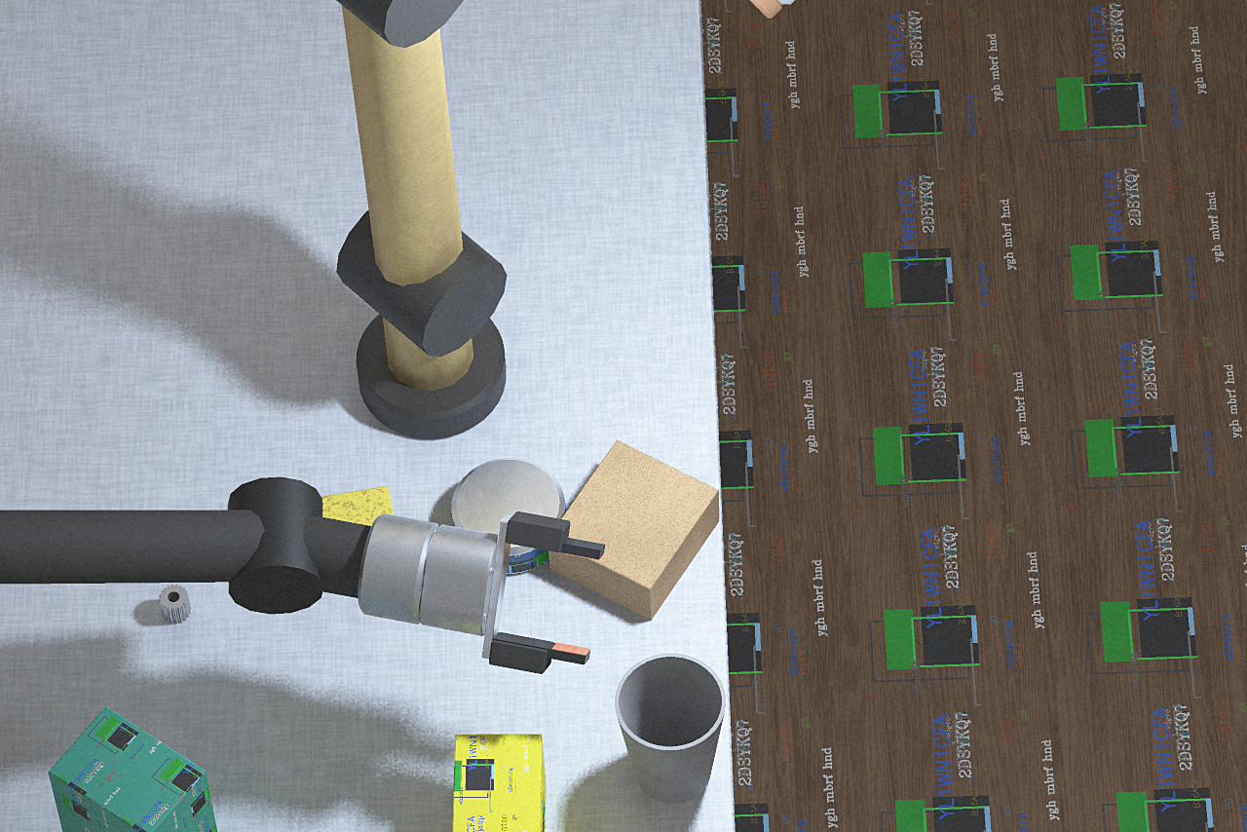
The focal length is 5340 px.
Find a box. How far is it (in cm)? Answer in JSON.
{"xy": [637, 528], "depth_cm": 394.6}
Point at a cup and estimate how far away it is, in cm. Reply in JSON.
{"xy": [670, 724], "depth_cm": 388.5}
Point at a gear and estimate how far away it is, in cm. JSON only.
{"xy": [174, 604], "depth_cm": 395.0}
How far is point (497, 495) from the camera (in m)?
3.977
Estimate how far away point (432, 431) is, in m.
4.033
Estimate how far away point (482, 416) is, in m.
4.045
